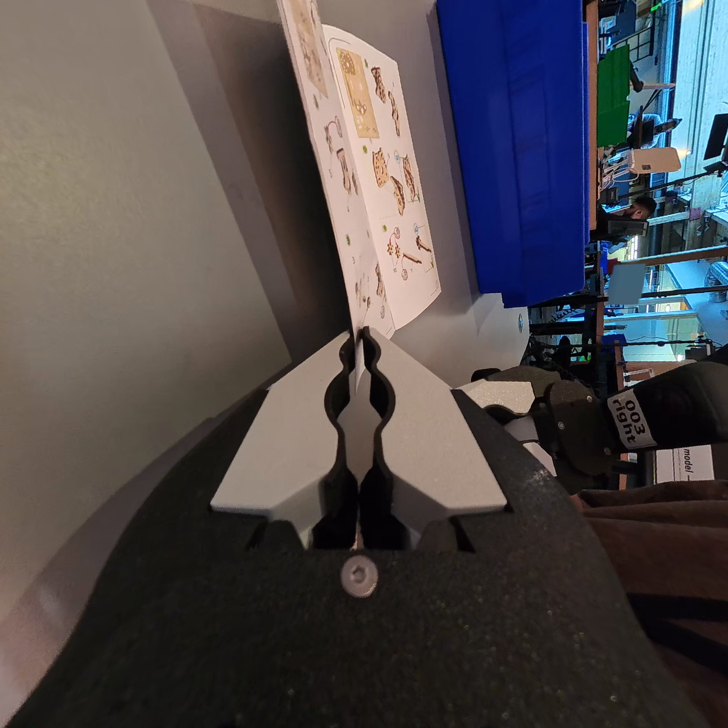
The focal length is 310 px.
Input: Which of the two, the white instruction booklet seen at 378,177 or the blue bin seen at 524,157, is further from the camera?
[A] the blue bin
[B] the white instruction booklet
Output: A
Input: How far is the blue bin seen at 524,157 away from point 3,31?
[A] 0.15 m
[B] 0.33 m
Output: B
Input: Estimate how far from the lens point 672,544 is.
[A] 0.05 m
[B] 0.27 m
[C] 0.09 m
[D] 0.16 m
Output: B
